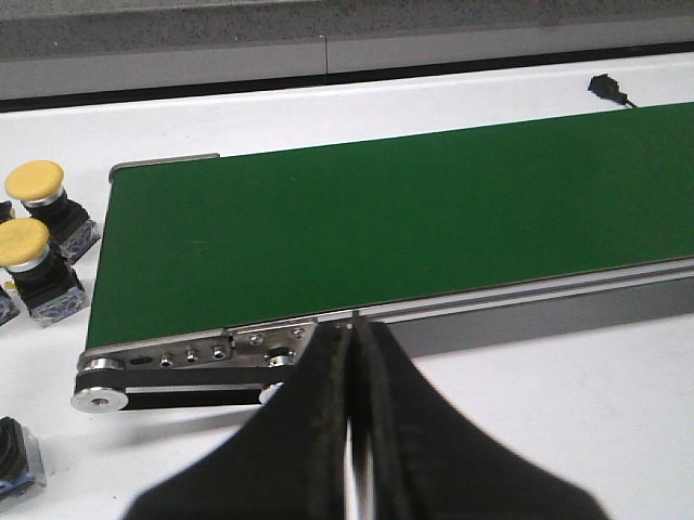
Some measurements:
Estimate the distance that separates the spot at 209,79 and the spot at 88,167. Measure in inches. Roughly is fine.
6 inches.
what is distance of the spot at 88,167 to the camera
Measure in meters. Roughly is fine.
0.49 meters.
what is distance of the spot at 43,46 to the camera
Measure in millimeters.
506 millimeters.
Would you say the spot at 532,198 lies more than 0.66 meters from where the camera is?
Nope.
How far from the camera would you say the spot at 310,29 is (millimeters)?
534 millimeters.
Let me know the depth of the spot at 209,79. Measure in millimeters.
569 millimeters.
